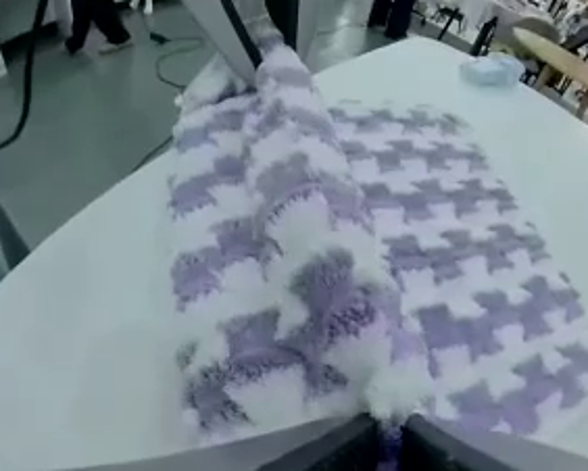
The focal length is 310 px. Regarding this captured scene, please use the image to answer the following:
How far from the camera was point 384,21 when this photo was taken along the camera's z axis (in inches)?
119.97

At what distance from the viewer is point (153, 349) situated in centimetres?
18.8

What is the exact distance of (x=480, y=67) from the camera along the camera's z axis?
426mm

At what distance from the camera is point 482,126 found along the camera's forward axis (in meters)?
0.364
